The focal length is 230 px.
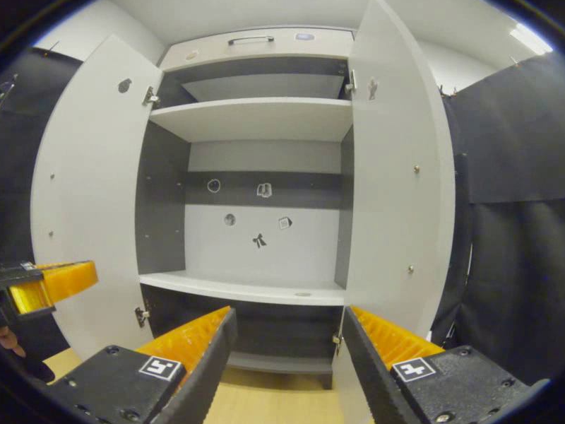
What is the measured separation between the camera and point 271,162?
697 millimetres

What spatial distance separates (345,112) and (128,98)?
0.499 meters

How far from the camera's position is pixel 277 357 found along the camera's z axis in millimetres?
507

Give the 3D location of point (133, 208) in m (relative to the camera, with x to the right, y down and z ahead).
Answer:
(-0.348, -0.015, 0.446)

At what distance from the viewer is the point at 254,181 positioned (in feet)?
2.326

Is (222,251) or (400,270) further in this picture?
(222,251)

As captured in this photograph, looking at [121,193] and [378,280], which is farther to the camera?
[121,193]

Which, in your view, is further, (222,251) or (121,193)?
(222,251)

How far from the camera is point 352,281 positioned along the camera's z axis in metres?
0.370

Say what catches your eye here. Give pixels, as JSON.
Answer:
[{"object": "floor", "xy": [274, 415]}]

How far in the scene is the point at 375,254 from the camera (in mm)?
269

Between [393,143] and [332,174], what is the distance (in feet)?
1.498

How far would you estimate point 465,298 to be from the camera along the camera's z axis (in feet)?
2.638

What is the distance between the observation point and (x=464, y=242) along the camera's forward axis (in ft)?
2.723

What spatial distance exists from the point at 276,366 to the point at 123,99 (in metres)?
0.847

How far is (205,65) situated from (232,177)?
408mm

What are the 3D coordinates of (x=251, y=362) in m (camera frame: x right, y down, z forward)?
(-0.089, 0.457, 0.481)

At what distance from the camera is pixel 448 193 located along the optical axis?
13.3 cm
